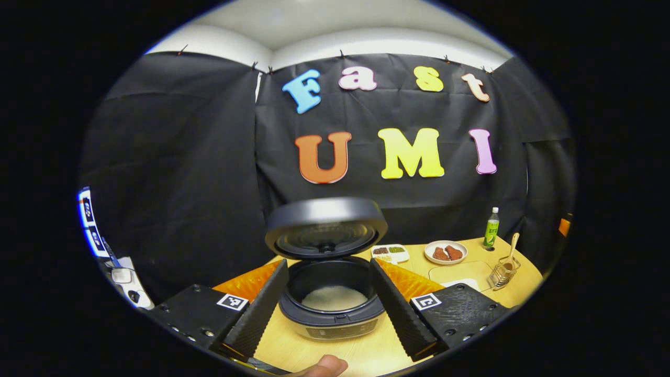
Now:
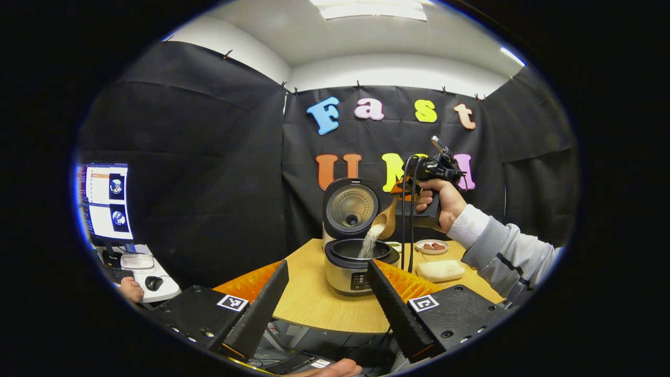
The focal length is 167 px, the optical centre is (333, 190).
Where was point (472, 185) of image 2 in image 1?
[493, 168]
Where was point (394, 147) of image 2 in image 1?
[394, 121]
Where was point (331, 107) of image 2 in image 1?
[310, 80]
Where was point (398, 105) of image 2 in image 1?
[394, 73]
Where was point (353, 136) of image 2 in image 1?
[340, 111]
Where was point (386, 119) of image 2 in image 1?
[380, 89]
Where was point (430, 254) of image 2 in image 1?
[443, 265]
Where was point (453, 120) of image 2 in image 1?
[463, 90]
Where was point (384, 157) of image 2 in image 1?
[381, 134]
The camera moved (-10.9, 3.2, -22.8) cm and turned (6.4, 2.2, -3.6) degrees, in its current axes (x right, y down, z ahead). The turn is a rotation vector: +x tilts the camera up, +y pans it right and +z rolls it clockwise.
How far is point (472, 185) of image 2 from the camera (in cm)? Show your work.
In image 1: (493, 168)
Lens distortion: too large to triangulate
Estimated depth ~ 87.2 cm
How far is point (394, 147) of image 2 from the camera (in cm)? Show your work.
In image 1: (394, 121)
Lens distortion: too large to triangulate
Estimated depth ~ 105.2 cm
